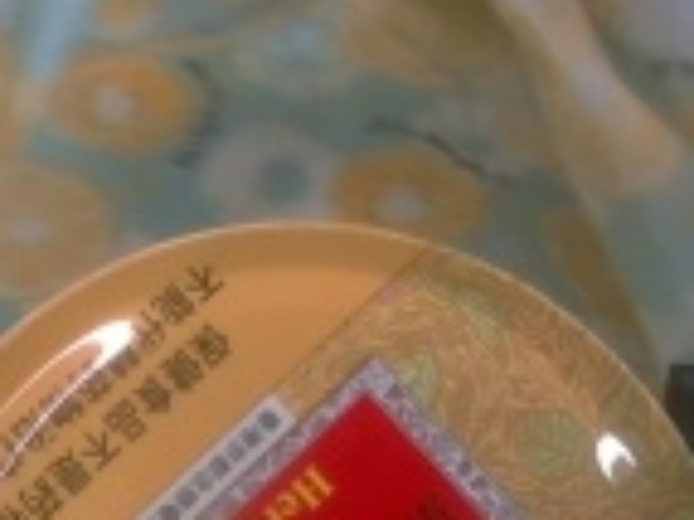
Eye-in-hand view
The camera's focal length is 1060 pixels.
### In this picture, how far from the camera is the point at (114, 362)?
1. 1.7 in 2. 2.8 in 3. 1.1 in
2

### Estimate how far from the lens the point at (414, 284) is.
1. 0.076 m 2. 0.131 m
1

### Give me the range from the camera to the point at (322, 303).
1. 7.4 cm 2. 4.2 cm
1

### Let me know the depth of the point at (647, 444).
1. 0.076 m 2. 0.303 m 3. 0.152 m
1

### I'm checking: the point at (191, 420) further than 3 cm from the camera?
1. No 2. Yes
2

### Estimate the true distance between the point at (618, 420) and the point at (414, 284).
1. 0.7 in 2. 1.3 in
1

